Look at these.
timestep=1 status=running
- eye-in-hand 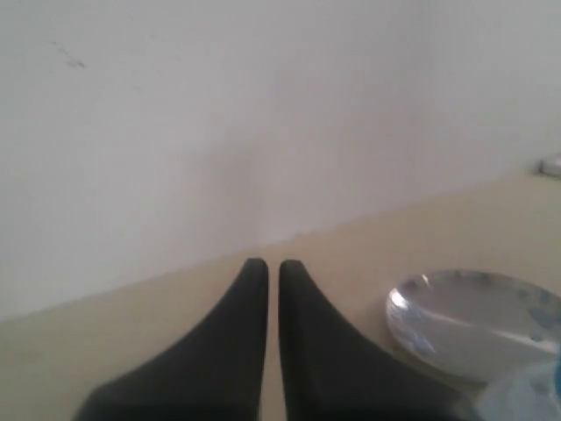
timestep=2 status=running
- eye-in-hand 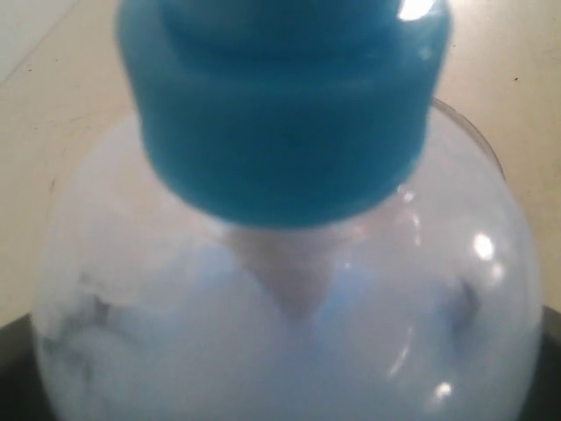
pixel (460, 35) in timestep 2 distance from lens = 385 millimeters
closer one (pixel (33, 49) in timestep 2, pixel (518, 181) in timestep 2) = pixel (518, 181) in timestep 2
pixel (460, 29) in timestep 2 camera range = 390 millimeters
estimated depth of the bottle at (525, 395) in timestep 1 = 358 millimeters
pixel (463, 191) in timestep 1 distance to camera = 860 millimeters
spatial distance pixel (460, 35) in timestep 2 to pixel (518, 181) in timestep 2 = 164 millimeters
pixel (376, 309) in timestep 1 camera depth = 511 millimeters
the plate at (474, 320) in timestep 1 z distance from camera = 477 millimeters
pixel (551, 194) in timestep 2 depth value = 279 millimeters
